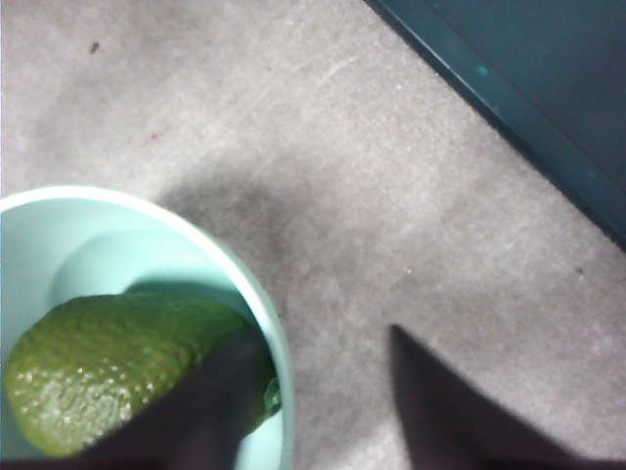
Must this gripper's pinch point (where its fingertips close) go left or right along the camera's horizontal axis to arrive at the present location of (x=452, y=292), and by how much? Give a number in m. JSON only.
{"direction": "right", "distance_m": 0.046}

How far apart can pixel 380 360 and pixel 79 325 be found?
3.88 inches

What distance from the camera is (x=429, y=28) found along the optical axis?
0.502ft

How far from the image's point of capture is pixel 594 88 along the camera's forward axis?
0.146m

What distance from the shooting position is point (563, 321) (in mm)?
152

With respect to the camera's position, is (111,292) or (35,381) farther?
(111,292)

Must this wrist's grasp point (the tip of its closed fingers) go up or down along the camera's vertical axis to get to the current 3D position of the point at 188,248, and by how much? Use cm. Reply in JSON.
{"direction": "up", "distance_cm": 2.5}

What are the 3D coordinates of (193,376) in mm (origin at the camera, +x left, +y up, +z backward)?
(27, -30, -92)

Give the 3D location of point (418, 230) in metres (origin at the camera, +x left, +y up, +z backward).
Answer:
(-0.035, 0.001, -0.158)

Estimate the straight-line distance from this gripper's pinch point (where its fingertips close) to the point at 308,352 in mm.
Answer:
45

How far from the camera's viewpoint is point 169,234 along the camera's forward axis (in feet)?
0.475

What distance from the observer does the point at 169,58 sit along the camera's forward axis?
0.563 ft

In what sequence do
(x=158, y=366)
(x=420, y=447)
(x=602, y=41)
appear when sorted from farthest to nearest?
(x=602, y=41)
(x=158, y=366)
(x=420, y=447)

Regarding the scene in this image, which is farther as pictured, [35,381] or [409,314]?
[409,314]

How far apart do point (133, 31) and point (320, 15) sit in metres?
0.074

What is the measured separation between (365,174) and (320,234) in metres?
0.028

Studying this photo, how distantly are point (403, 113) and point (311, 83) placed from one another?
36mm

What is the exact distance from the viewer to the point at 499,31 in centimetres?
15.0

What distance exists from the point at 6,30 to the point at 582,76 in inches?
8.78

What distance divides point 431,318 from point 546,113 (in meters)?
0.080

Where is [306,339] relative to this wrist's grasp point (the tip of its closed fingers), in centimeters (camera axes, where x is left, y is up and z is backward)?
(0.6, -1.0, -4.2)

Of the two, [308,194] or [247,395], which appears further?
[308,194]

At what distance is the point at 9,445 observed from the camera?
14.1cm

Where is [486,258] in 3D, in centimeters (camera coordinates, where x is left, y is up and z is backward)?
(-5.8, -0.9, -15.5)

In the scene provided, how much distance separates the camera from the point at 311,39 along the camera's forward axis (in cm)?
16.3

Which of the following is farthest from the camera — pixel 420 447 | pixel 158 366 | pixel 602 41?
pixel 602 41

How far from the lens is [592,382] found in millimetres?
150
